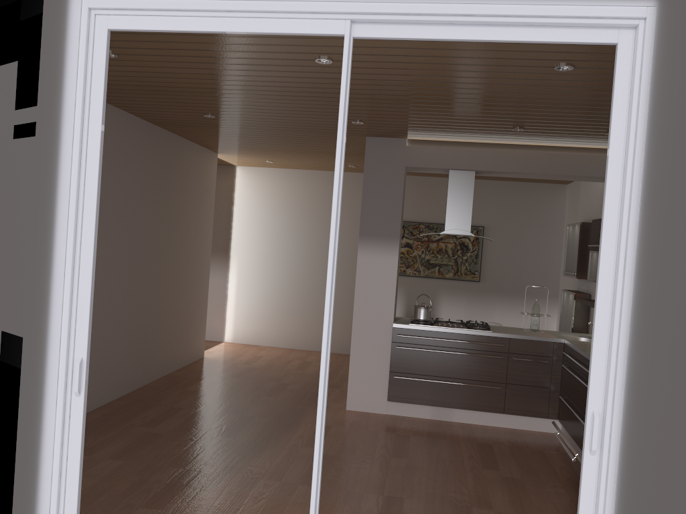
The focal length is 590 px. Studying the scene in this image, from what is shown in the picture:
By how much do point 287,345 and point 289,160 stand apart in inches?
110

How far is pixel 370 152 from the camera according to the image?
19.1 feet

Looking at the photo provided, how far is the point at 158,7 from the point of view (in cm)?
248

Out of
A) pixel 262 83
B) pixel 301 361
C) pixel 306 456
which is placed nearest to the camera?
pixel 262 83

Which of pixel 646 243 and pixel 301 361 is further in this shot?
pixel 301 361

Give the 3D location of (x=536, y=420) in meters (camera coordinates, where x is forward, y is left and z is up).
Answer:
(5.62, -1.83, -1.55)

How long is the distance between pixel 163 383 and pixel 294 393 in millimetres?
1408

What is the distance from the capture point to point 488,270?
8.53 metres

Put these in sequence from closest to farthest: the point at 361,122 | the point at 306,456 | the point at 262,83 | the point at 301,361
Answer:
1. the point at 262,83
2. the point at 306,456
3. the point at 361,122
4. the point at 301,361

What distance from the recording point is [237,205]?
29.7 feet

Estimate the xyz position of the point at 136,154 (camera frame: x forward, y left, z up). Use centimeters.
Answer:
(571, 198, 98)

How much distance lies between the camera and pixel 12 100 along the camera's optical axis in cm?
257

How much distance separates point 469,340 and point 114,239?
3427mm

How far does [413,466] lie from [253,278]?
5091 millimetres

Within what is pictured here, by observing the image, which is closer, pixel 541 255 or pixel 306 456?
pixel 306 456

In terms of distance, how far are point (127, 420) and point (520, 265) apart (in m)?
5.68

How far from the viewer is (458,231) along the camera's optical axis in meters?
5.76

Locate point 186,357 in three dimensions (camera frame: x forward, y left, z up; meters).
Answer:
(7.30, 1.92, -1.24)

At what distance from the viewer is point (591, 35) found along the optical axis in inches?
89.9

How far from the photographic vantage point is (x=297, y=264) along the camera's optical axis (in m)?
8.93

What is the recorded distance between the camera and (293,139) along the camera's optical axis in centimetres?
629

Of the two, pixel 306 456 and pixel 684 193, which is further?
pixel 306 456

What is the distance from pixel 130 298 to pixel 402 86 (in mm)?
3462
